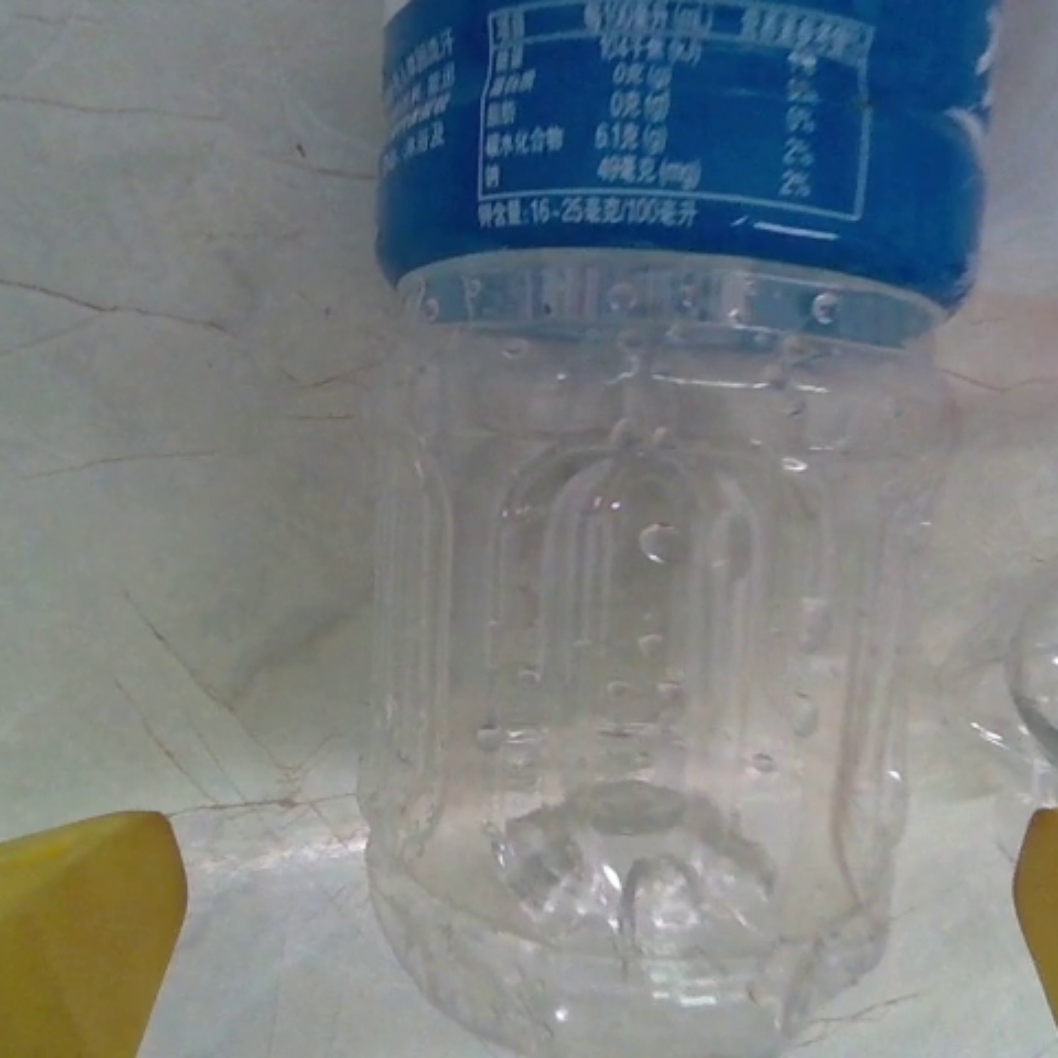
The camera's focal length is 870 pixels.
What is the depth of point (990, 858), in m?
0.161
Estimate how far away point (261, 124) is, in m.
0.113
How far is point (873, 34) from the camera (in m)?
0.068
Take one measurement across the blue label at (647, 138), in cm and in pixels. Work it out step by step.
True size ≈ 5.3 cm
Edges: (391, 127), (979, 153)
Size in pixels = √((979 − 391)² + (153 − 127)²) = 589 px
